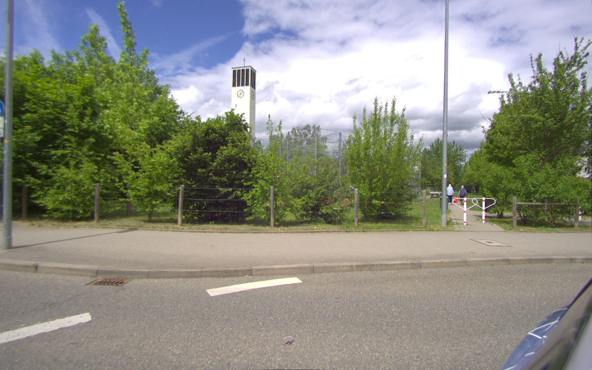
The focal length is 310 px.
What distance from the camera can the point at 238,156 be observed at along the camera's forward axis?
28.2 feet

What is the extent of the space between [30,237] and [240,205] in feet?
16.5

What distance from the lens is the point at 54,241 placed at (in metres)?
6.28

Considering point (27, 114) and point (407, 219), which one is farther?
point (407, 219)

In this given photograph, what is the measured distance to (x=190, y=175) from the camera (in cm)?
931

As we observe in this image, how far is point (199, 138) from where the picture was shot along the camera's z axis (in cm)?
848

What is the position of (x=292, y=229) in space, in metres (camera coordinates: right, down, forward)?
(0.00, 1.20, 7.88)

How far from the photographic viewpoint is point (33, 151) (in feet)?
28.7

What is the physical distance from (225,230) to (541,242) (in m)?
7.73

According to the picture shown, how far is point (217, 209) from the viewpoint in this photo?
354 inches

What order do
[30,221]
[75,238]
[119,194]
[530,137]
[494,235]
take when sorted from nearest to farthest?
1. [75,238]
2. [494,235]
3. [30,221]
4. [119,194]
5. [530,137]

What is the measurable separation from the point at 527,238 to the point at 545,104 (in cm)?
659

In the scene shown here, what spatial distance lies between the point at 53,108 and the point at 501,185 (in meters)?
15.3

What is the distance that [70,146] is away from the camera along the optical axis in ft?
30.1

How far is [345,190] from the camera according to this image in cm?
1011

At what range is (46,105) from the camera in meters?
8.96

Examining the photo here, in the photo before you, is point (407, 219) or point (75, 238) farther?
point (407, 219)

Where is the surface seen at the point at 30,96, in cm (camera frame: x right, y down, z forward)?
(-740, -231, 868)

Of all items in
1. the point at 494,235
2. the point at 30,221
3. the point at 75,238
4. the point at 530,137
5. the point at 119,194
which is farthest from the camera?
the point at 530,137

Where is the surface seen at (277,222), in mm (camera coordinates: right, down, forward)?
(-393, 1081, 8333)

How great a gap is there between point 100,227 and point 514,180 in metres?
13.7

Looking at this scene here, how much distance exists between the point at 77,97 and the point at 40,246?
17.2 feet
